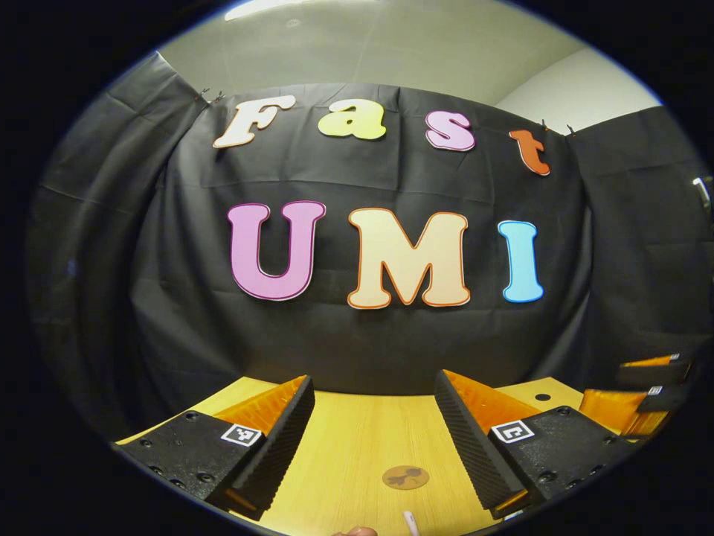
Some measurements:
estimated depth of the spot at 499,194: 61.8 cm
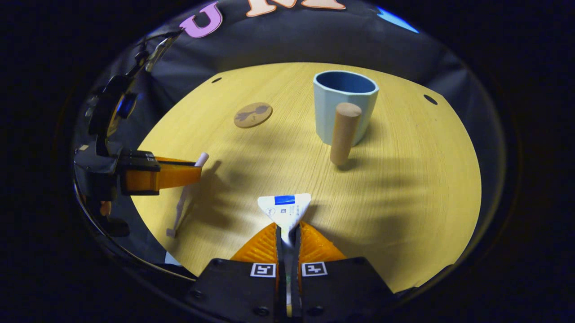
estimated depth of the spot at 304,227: 11.7 cm
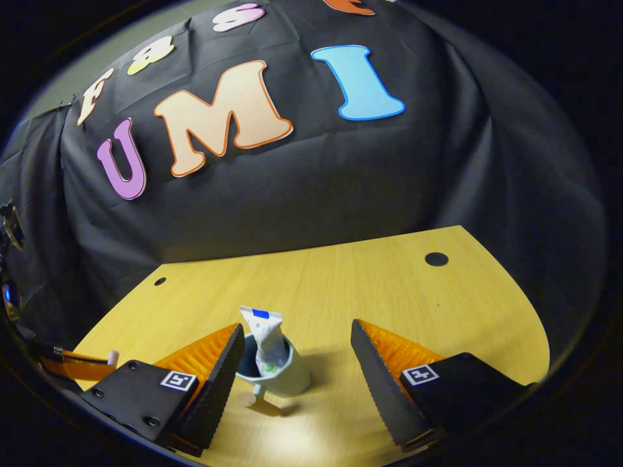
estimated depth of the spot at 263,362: 17.1 cm
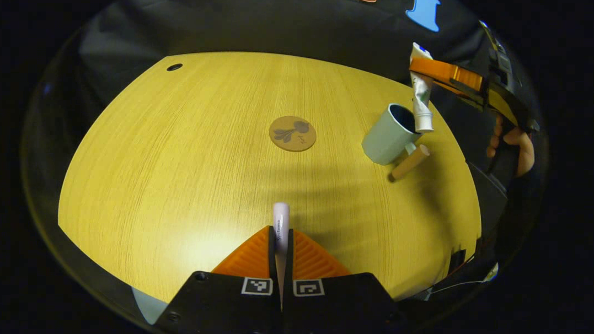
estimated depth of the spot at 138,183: 19.8 cm
